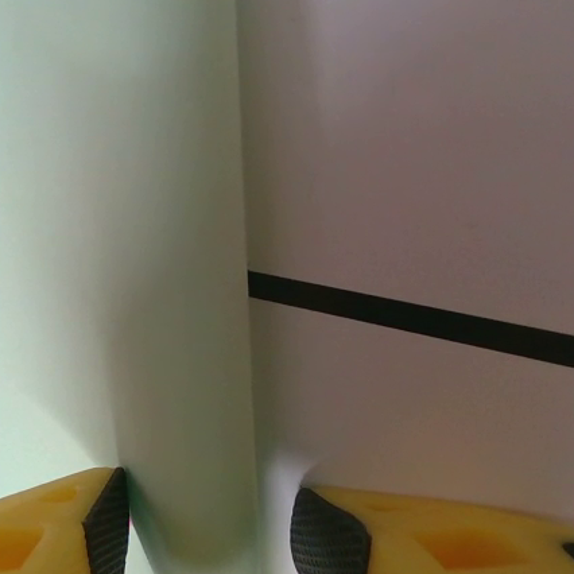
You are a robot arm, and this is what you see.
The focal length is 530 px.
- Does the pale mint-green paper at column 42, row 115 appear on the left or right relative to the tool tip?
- Left
